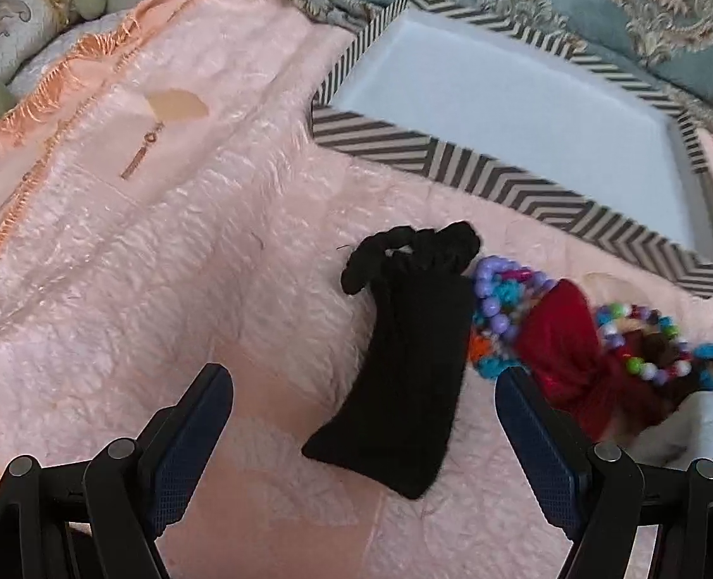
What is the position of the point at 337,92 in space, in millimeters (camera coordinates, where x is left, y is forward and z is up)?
(14, 261, 144)

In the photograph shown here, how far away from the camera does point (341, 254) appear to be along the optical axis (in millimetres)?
208

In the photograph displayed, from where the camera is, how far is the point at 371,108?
26.7 cm

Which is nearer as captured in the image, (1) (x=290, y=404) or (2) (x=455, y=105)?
(1) (x=290, y=404)

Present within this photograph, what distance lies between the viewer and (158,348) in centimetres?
16.0

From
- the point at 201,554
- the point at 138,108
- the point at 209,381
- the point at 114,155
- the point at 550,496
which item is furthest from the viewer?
the point at 138,108

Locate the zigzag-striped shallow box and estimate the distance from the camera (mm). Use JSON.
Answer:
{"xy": [502, 88], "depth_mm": 293}

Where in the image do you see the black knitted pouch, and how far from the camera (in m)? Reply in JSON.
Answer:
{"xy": [406, 366], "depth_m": 0.154}

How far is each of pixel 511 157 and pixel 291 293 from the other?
183 millimetres

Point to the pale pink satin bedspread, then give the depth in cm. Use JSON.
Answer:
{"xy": [128, 265], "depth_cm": 16.4}

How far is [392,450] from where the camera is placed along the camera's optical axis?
0.14 m

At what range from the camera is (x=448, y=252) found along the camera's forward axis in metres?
0.18

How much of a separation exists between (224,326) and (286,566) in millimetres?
117

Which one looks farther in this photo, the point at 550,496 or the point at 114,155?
the point at 114,155

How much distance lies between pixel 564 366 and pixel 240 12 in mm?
435

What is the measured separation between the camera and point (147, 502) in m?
0.06

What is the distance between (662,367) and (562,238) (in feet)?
0.35

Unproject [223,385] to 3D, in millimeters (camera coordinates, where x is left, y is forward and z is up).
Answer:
(38, 106, -28)

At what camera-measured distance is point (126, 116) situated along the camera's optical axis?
0.848ft

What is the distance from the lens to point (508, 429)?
100mm
